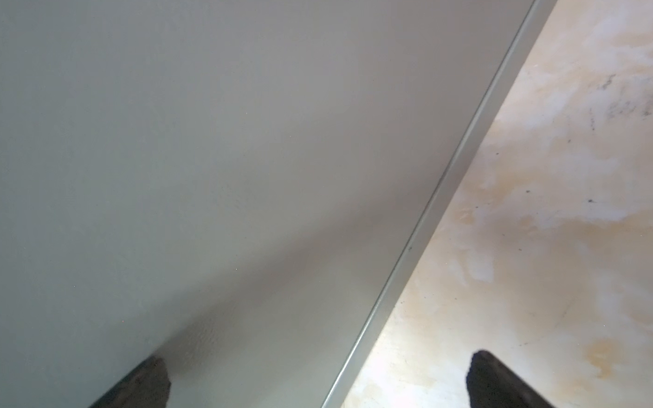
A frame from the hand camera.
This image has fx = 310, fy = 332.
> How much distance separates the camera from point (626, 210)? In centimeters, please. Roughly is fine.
14
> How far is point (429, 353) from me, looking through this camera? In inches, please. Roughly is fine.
7
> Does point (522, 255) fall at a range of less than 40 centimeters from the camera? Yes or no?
Yes.
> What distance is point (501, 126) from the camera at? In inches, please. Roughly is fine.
7
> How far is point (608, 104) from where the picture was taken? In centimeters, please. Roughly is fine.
15
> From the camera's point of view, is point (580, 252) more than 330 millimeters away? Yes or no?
No.
